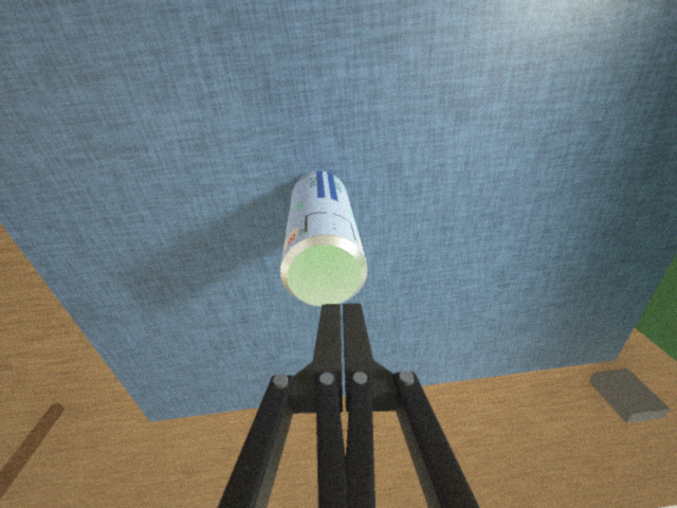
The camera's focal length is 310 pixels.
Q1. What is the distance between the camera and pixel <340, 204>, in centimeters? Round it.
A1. 22

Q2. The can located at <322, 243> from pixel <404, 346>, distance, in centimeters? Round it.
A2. 30

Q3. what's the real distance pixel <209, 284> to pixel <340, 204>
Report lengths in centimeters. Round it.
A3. 20

